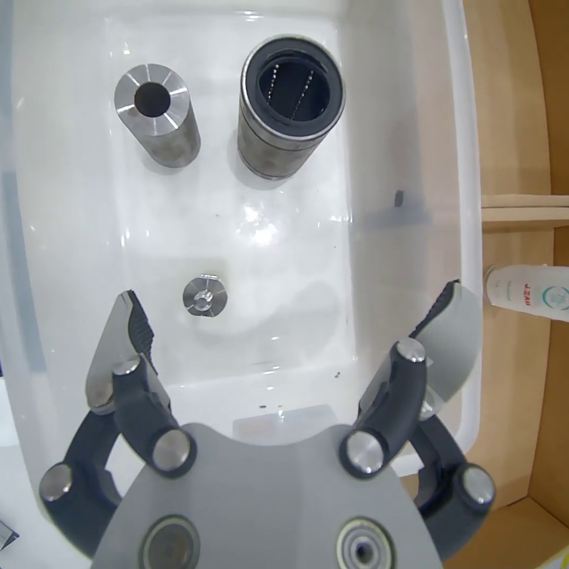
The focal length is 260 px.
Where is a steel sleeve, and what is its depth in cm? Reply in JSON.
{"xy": [156, 115], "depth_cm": 13.5}
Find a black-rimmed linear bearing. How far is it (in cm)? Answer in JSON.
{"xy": [289, 106], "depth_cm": 15.3}
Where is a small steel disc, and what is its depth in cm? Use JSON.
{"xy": [204, 296], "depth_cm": 14.0}
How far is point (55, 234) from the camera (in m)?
0.170
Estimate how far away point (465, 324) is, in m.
0.086
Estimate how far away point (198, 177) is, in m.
0.183
